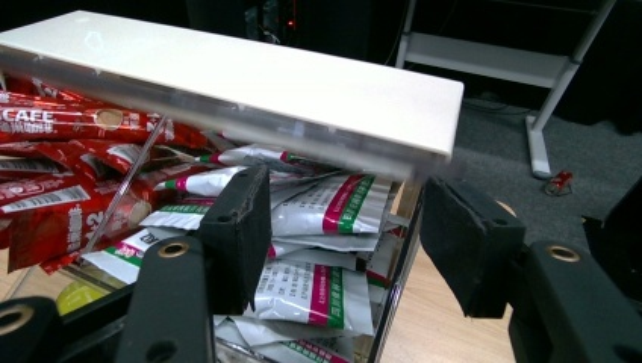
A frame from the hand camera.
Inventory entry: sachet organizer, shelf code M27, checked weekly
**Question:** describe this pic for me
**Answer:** A black two-finger gripper is over a clear box with a white lid, which holds red packets and silver-white sachets on a light wood surface.

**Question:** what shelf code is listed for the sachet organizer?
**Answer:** M27

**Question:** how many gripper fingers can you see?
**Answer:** There are two gripper fingers in view.

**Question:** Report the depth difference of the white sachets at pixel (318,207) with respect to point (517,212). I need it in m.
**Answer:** -1.142

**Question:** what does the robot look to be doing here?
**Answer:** Gripping or moving the box's white lid

